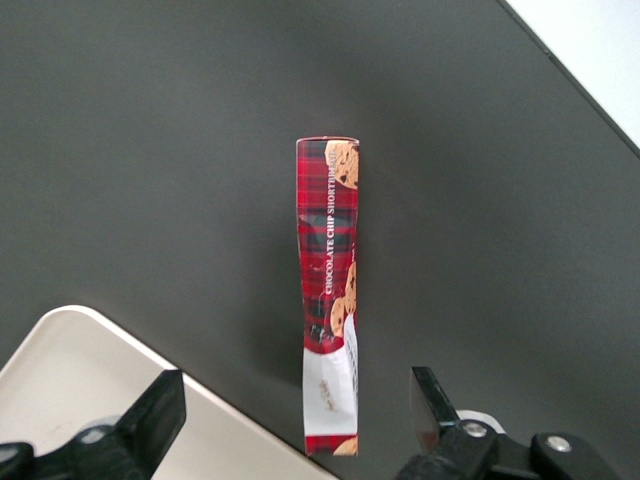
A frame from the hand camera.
Looking at this photo, which direction (right or left) should the gripper shift to avoid the box at column 328, row 291?
Answer: left
With the box at column 328, row 291 as the goal, is the required motion of the tray at column 80, row 380 to the left or to the right in the image?
Answer: right
Down or up in the picture: which way must the box at column 328, row 291 go to end up at the tray at column 80, row 380?
Answer: down
